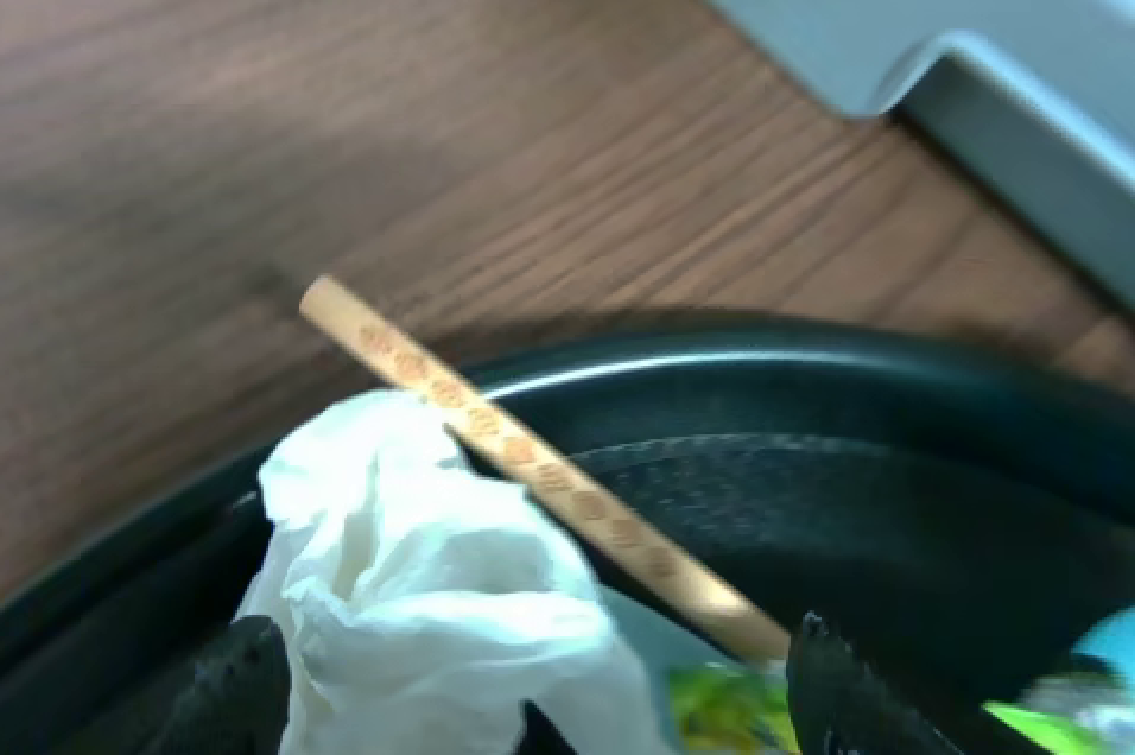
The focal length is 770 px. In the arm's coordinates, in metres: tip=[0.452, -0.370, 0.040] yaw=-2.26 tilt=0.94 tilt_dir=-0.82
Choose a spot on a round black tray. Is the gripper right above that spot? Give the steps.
Round black tray: at (924, 490)
Where the gripper would land: (535, 653)
Offset right in the image ≈ 0.085 m
Offset up in the image ≈ 0.038 m
Image right, in the arm's axes = (cos(yaw), sin(yaw)) = (cos(-2.26), sin(-2.26)) = (-0.636, -0.772)
Image up, in the arm's axes = (-sin(yaw), cos(yaw)) = (0.772, -0.636)
Move = offset right * image right + offset up * image up = 0.085 * (-0.636, -0.772) + 0.038 * (0.772, -0.636) = (-0.025, -0.090) m
New position = tip + move = (0.452, -0.370) + (-0.025, -0.090) = (0.427, -0.460) m
Length of the move = sqrt((-0.025)^2 + (-0.090)^2) = 0.093 m
Lined up (within 0.02 m)? 0.093 >= 0.02, so no
